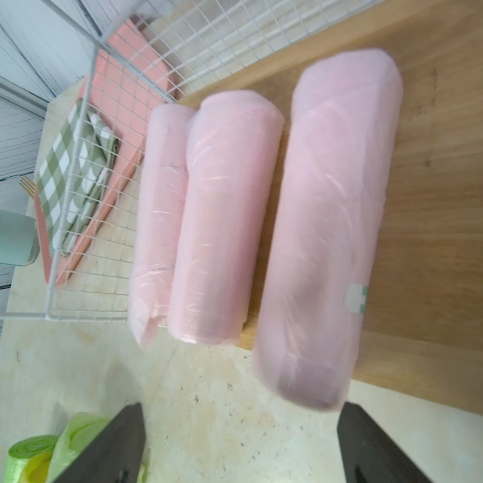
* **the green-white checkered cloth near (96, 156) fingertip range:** 0.326m
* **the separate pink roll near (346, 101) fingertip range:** 0.116m
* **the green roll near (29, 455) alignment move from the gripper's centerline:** left: 0.220m and down: 0.205m
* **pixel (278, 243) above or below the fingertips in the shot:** above
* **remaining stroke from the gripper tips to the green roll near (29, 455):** 0.098m
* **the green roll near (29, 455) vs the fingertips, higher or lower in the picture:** lower
